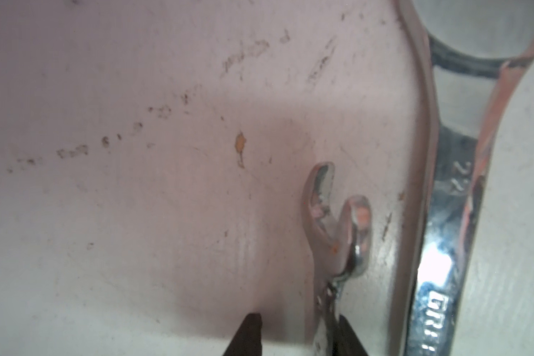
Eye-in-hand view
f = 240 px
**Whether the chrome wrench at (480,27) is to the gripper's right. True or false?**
true

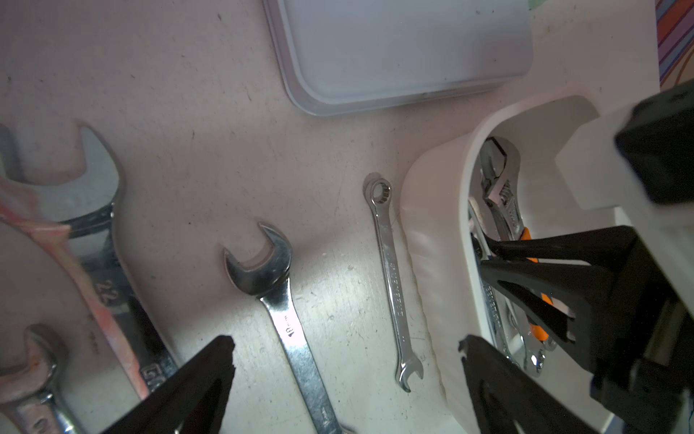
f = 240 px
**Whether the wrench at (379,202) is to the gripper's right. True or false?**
true

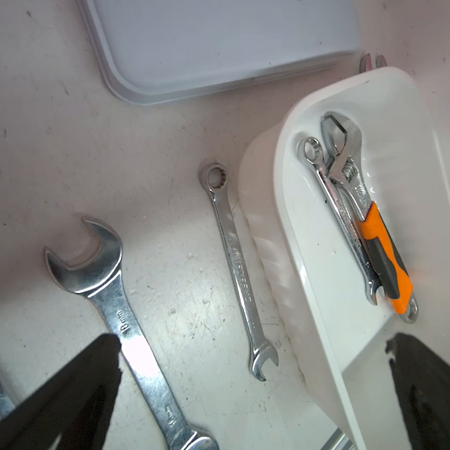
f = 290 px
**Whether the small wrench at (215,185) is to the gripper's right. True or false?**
false

